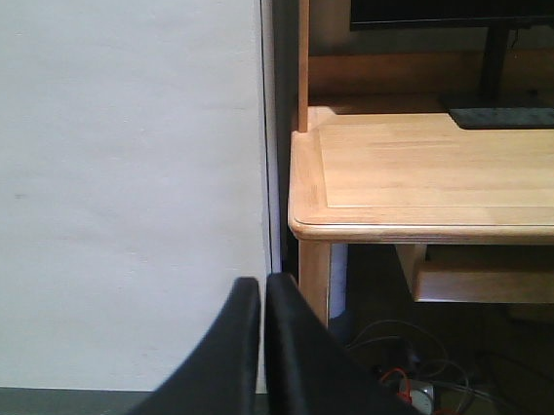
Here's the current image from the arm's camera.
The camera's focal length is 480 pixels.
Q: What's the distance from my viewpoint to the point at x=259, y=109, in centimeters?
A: ~80.4cm
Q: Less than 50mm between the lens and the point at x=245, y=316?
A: No
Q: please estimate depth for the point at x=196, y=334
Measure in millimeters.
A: ~1054mm
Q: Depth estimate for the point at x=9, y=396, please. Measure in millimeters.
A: ~1177mm
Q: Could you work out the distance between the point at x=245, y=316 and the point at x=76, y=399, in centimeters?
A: ~126.3cm
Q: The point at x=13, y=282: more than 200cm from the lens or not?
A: No
